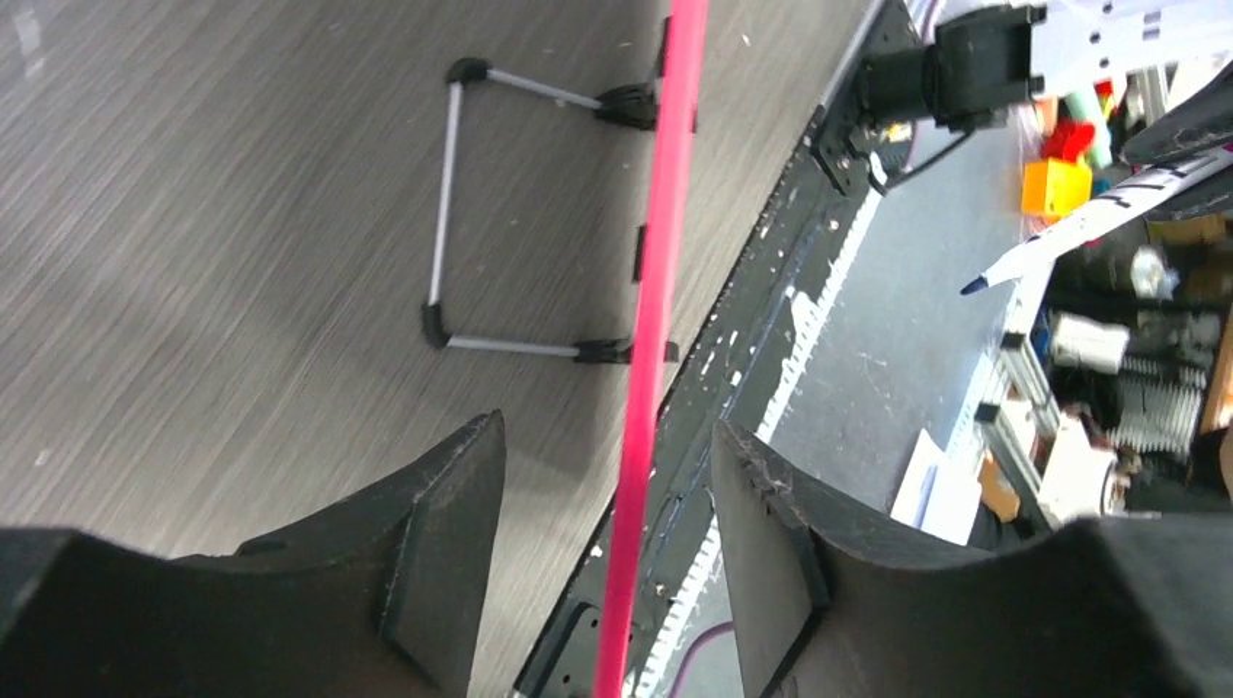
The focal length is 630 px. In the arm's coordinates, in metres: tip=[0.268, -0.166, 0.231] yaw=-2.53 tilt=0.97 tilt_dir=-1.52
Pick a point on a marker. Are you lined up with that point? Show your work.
Marker: at (1115, 207)
Where the gripper would land if it went straight down: (346, 355)
Offset right in the image ≈ 0.126 m
Offset up in the image ≈ 0.054 m
Image right, in the arm's axes = (cos(yaw), sin(yaw)) = (cos(-2.53), sin(-2.53)) = (-0.819, -0.574)
Image up, in the arm's axes = (-sin(yaw), cos(yaw)) = (0.574, -0.819)
Move = offset right · image right + offset up · image up = 0.126 · (-0.819, -0.574) + 0.054 · (0.574, -0.819) = (-0.072, -0.117) m
Target = tip + move = (0.268, -0.166) + (-0.072, -0.117) = (0.196, -0.283) m
Length of the move = √((-0.072)² + (-0.117)²) = 0.137 m
Lined up (within 0.02 m)? 0.137 ≥ 0.02, so no
